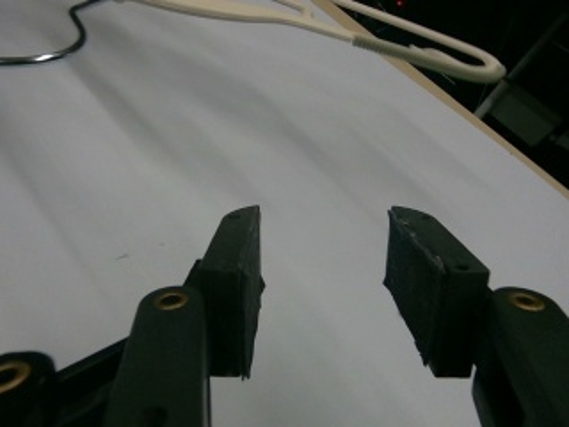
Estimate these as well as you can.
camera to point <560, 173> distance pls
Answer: Roughly 1002 mm
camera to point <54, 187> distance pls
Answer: Roughly 192 mm
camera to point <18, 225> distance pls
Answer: Roughly 174 mm
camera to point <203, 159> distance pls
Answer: Roughly 240 mm
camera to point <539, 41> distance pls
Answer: Roughly 1230 mm
